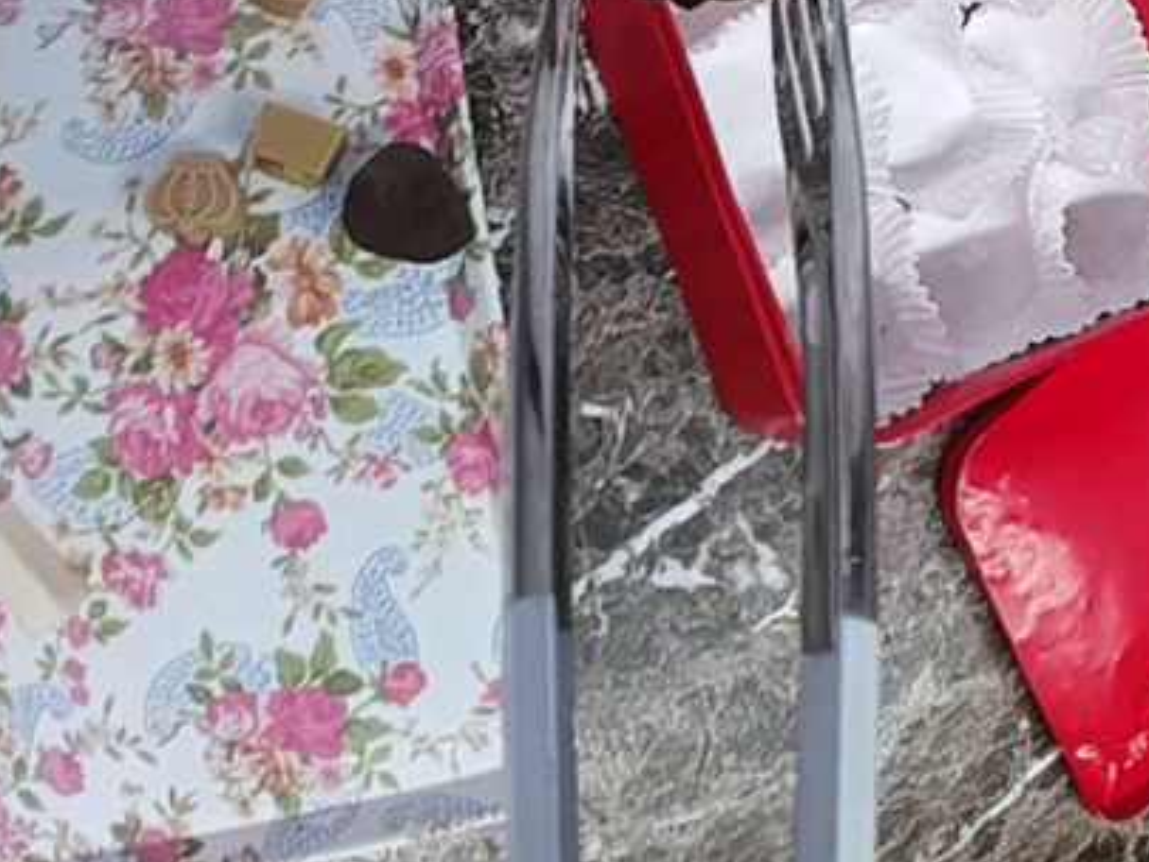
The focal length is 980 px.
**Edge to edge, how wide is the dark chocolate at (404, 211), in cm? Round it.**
approximately 3 cm

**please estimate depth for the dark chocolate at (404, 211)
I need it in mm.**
approximately 237 mm

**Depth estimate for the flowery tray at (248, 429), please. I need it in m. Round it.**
approximately 0.25 m

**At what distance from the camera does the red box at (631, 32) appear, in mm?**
approximately 235 mm

